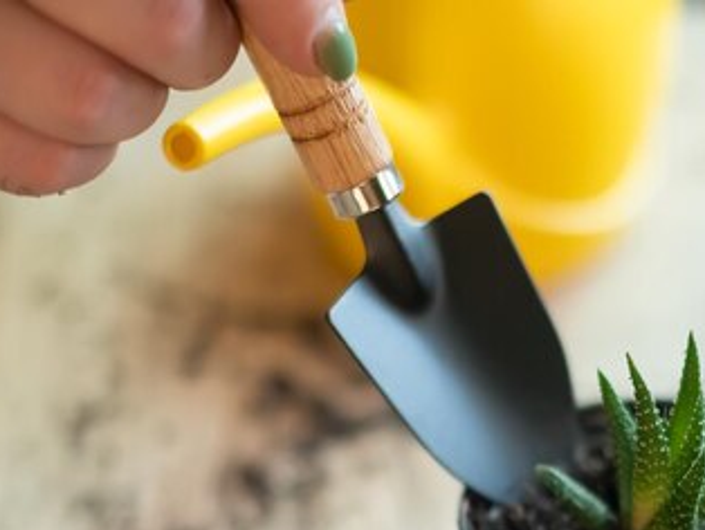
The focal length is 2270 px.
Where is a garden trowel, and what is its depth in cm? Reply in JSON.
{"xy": [432, 297], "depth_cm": 45.1}
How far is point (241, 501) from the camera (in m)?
0.524
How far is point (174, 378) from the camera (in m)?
0.555
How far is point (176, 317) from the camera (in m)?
0.573
